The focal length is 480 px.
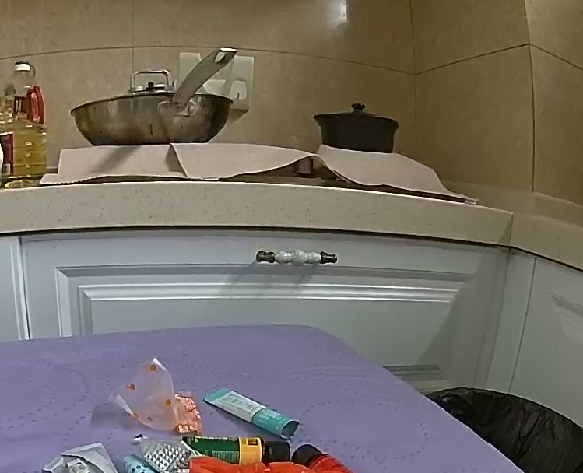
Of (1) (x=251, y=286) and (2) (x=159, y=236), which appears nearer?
(2) (x=159, y=236)

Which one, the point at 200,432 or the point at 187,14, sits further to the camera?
the point at 187,14

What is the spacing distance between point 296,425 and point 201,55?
96.6cm

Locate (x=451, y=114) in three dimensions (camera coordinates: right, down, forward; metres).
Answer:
(0.419, -0.325, 1.159)

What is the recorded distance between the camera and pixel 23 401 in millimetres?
329

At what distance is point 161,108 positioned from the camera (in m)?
0.787

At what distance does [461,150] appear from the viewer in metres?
1.133

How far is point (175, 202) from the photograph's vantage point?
62.5 centimetres

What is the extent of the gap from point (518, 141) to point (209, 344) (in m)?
0.794

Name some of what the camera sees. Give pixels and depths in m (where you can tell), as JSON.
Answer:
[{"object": "small dark bottle", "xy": [235, 450]}, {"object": "wok", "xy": [153, 119], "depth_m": 0.801}, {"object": "teal tube", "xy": [251, 412], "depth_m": 0.334}, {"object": "black pot", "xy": [356, 131], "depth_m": 0.979}]

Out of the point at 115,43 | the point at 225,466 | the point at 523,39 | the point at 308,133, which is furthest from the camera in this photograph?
the point at 308,133

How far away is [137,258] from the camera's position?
2.075ft

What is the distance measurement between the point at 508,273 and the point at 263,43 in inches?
31.98

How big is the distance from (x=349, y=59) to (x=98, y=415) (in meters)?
1.176

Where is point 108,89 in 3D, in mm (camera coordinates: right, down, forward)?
(-429, -391, 1105)

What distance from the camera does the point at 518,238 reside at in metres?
0.766

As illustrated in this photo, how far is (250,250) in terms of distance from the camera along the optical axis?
0.674 metres

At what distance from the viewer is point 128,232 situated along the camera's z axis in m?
0.624
